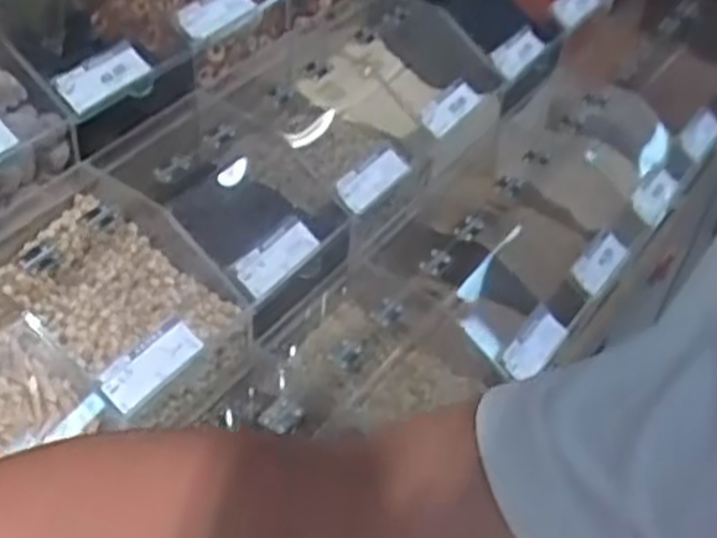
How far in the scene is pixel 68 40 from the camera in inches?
37.57

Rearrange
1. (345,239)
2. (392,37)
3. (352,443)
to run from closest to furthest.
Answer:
(352,443) < (345,239) < (392,37)

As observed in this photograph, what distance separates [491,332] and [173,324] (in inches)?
18.13

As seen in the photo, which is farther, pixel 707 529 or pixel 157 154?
pixel 157 154

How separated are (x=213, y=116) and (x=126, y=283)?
20.8 centimetres

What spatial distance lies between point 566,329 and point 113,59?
0.55m

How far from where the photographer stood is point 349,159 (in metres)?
0.97

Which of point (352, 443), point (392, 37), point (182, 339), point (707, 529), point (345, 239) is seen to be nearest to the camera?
point (707, 529)

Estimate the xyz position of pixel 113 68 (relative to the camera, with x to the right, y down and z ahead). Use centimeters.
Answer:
(-23.1, -19.0, 81.7)

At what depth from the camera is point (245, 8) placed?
0.89 meters

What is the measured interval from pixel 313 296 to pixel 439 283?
0.609 feet

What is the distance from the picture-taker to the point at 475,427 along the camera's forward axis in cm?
27.6

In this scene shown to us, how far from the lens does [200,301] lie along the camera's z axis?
828 mm

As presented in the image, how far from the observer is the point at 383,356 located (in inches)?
37.24

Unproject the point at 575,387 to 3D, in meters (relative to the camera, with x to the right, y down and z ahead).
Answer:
(0.254, 0.140, 1.073)

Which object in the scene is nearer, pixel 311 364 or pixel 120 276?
pixel 120 276

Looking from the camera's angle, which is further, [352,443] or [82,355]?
[82,355]

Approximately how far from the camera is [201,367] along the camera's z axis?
0.79 m

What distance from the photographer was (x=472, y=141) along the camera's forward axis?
106.8 cm

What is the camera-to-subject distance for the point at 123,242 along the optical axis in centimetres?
82.5

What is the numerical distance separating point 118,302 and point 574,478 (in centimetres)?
63.8

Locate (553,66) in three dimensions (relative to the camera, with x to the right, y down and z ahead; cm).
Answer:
(23.2, -24.2, 108.3)

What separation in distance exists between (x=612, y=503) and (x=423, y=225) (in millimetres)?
764
